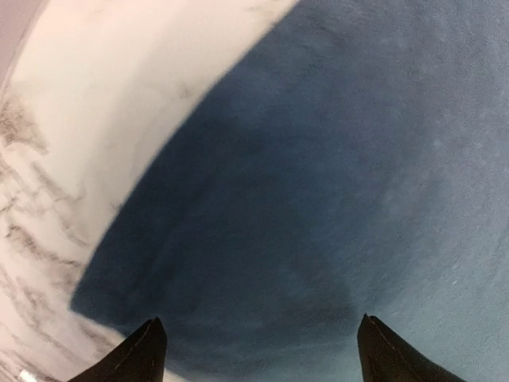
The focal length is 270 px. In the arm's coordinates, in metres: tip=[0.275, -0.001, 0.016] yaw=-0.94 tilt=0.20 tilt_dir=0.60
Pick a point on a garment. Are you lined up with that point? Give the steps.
Garment: pixel (329, 190)
Where the gripper would land: (261, 318)
Gap right in the image ≈ 0.024 m
Gap up in the image ≈ 0.053 m
Image right, in the arm's axes = (cos(yaw), sin(yaw)) = (cos(-0.94), sin(-0.94)) = (0.590, -0.808)
Image up, in the arm's axes = (-sin(yaw), cos(yaw)) = (0.808, 0.590)
Move = gap right × image right + gap up × image up = 0.024 × (0.590, -0.808) + 0.053 × (0.808, 0.590) = (0.057, 0.012) m
New position = tip + move = (0.275, -0.001) + (0.057, 0.012) = (0.332, 0.011) m
Length of the move = √(0.057² + 0.012²) = 0.058 m
Lined up (within 0.02 m)? 0.058 ≥ 0.02, so no
